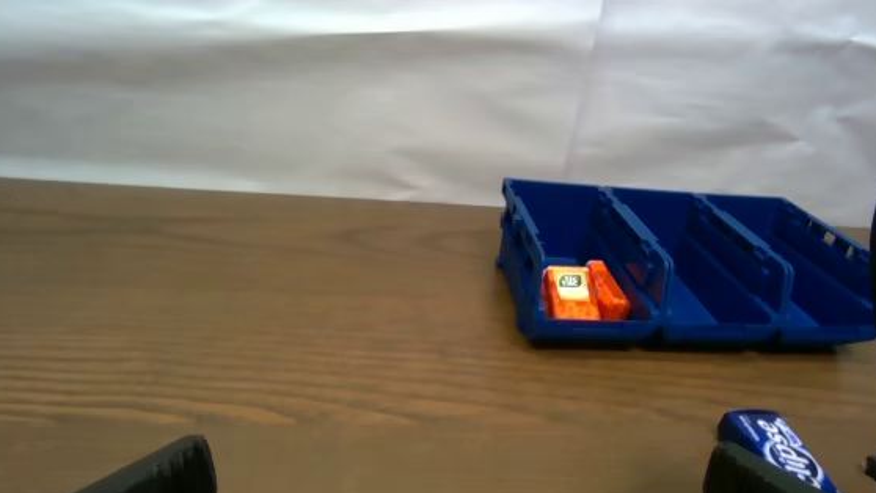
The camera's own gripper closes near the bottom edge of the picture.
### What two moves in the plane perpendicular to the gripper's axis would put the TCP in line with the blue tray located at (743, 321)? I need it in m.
0.223 right and 0.140 down

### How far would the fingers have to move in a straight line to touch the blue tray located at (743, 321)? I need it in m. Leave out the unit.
0.402

